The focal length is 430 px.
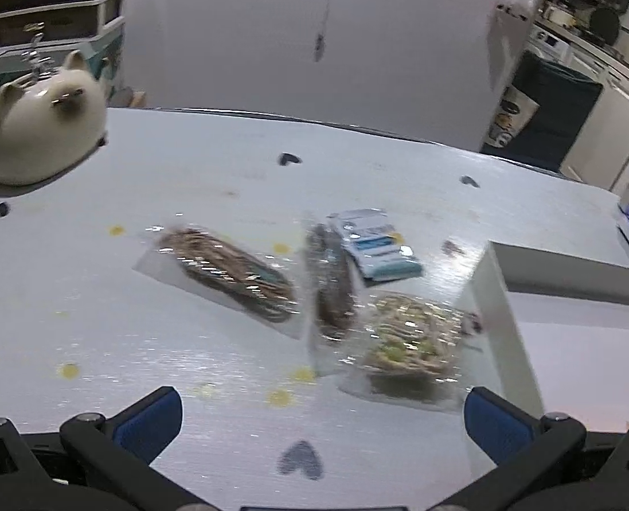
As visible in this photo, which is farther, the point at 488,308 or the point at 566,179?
the point at 566,179

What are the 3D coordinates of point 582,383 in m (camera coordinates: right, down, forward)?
(0.268, 0.123, 0.353)

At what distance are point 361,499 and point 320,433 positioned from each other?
0.06 m

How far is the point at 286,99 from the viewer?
1.22m

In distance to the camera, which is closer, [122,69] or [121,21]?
[121,21]

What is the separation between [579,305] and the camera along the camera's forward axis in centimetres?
43.7

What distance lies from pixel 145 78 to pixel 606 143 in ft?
7.45

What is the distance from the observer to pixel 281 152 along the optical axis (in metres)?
0.55

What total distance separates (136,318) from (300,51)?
101.9cm

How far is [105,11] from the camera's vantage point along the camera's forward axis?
0.83m

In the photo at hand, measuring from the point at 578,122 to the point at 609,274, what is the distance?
3.949 feet

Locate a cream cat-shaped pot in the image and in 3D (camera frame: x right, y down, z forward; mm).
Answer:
[40,125], at (-302, -151, 389)

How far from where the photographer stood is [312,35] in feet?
3.57

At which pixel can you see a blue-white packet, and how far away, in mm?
[376, 246], 430 mm

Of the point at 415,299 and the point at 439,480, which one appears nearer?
the point at 439,480

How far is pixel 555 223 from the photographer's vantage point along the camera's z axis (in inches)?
22.19

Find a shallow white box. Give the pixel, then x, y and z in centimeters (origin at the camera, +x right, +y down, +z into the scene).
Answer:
(575,276), at (30.7, 1.9, 43.8)

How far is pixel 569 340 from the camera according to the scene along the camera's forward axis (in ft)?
1.29

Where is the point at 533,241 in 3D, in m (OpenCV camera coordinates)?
(0.291, -0.024, 0.518)

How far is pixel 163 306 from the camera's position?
1.119ft
